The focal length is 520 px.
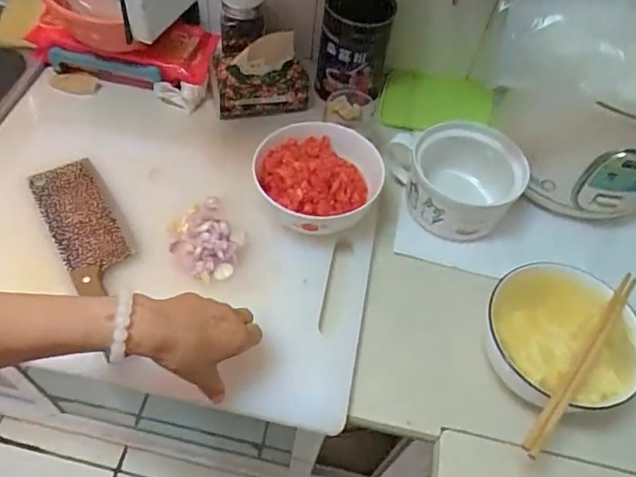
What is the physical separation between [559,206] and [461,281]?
0.567 feet

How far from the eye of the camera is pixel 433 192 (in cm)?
60.9

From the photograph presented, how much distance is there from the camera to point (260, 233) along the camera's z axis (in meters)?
0.615

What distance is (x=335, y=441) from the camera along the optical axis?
1019 millimetres

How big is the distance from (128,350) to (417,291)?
13.77 inches

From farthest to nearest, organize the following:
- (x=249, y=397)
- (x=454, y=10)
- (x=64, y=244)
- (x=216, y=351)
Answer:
(x=454, y=10)
(x=64, y=244)
(x=249, y=397)
(x=216, y=351)

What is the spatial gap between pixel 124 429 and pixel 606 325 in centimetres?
97.4

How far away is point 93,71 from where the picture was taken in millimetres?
729

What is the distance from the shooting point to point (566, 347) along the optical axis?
512mm

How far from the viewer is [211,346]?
0.415m

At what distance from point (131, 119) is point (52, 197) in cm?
19.7

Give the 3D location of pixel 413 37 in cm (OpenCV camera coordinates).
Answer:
(13.8, -29.1, 75.9)

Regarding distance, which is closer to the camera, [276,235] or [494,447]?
[494,447]

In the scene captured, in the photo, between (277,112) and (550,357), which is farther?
(277,112)

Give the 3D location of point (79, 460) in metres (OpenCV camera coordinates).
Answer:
(-0.525, 0.489, 1.130)

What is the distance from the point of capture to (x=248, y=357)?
1.672ft

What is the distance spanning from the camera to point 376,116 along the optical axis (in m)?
0.783

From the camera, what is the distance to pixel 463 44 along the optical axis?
0.781 meters

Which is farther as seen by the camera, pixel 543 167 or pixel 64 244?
pixel 543 167

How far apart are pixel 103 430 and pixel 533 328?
0.957 m

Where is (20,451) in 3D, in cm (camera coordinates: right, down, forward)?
(-66.2, 47.4, 113.6)

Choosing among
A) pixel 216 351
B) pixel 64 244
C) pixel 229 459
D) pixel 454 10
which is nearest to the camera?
pixel 216 351

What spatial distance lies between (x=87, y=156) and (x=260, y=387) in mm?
383
